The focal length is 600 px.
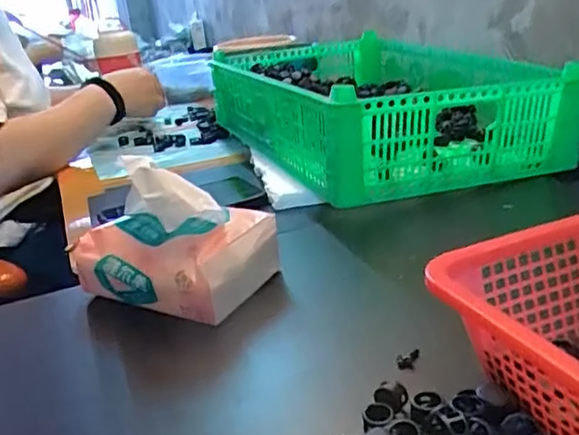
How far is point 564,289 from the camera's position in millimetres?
357

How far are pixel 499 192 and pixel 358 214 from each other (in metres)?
0.166

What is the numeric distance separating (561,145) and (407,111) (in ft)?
0.641

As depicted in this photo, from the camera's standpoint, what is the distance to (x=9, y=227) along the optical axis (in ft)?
3.004

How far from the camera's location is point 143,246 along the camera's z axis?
1.475 feet

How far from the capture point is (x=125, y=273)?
446 millimetres

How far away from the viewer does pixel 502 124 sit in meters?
0.609

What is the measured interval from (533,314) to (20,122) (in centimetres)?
67.9

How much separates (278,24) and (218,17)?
0.239m

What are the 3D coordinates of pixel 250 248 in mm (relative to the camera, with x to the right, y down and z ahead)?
(-30, 23, 455)

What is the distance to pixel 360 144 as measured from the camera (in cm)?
55.4

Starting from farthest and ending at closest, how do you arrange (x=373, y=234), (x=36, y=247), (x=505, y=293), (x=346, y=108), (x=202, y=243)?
(x=36, y=247)
(x=373, y=234)
(x=346, y=108)
(x=202, y=243)
(x=505, y=293)

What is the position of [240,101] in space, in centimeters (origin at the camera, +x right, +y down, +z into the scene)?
(-6.7, -15.8, 82.8)

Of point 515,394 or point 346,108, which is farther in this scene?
point 346,108

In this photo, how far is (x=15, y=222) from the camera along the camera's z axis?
3.017 ft

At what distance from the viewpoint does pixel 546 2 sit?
28.72 inches

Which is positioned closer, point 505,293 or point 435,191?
point 505,293

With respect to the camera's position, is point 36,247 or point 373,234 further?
point 36,247

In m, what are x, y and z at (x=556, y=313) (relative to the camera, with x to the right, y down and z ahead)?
(0.158, 0.057, 0.357)

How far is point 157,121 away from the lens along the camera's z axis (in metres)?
1.056

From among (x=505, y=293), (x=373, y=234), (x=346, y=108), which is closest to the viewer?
(x=505, y=293)

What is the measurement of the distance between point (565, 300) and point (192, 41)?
6.567 ft

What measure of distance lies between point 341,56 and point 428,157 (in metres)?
0.464
